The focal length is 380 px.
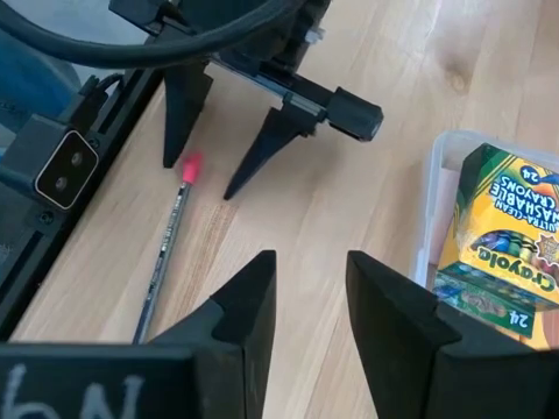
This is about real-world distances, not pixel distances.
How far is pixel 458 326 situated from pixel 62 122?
0.233 meters

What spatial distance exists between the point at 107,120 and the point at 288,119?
143 mm

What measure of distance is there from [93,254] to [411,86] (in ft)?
0.939

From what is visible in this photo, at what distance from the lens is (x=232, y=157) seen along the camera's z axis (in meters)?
0.287

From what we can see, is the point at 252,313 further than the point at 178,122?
No

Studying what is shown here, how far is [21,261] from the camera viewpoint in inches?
9.75

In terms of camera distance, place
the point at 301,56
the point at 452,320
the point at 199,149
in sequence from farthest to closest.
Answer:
1. the point at 199,149
2. the point at 301,56
3. the point at 452,320

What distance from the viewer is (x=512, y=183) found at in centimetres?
26.3

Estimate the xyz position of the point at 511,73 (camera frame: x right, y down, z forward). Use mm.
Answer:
(212, -124, 343)

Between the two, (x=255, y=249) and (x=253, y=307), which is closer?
(x=253, y=307)

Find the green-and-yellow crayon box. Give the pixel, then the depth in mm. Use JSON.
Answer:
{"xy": [503, 233], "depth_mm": 247}

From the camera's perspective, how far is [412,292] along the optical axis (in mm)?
82

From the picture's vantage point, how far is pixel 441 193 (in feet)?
0.964

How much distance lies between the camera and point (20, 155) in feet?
0.684

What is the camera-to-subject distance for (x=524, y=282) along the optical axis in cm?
23.8

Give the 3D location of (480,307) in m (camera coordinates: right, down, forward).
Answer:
(0.136, 0.067, 0.256)

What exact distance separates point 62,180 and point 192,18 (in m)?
0.127

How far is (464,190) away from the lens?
279 millimetres
